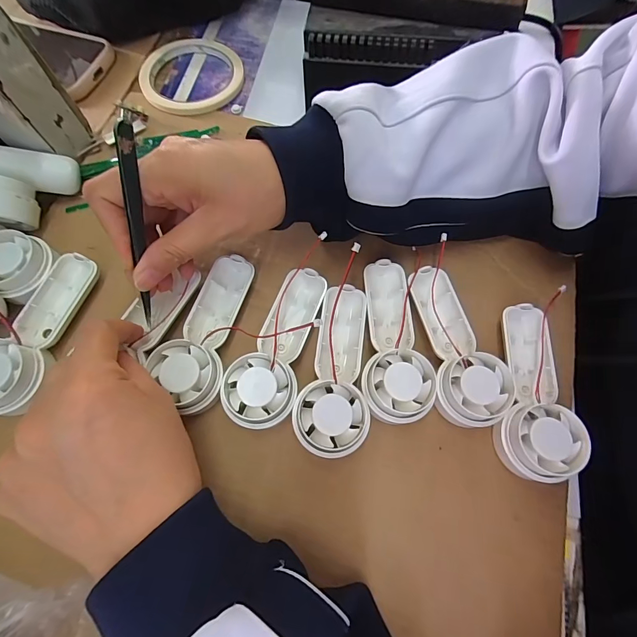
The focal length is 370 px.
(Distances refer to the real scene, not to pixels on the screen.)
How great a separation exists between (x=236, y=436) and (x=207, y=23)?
414 mm

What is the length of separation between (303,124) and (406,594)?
283 mm

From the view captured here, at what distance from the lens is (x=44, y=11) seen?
1.153 feet

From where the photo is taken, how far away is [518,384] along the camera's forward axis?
25.1cm

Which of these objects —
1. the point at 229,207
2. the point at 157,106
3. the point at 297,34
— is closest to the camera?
the point at 229,207

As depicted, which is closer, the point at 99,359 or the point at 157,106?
the point at 99,359

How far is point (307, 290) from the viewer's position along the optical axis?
0.889 ft

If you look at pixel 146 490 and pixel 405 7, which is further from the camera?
pixel 405 7

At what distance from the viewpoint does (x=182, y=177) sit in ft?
0.626

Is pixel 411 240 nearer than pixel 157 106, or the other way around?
pixel 411 240

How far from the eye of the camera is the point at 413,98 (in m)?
0.222

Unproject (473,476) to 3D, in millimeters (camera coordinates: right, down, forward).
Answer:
(99, 101, 233)

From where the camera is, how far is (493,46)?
0.762ft

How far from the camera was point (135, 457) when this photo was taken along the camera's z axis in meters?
0.164

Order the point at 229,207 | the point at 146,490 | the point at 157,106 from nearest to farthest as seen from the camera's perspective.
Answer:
the point at 146,490, the point at 229,207, the point at 157,106

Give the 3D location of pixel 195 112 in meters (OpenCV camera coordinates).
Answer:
(-0.110, -0.184, 0.327)

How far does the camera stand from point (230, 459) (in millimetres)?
231

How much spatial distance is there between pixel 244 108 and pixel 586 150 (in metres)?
0.273

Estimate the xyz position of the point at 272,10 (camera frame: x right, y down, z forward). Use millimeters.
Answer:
(-49, -328, 391)

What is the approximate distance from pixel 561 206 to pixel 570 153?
1.21 inches

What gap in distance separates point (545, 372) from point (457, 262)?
0.100 meters

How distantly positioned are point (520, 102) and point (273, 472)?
0.911ft

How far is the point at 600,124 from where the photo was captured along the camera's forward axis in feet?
0.753
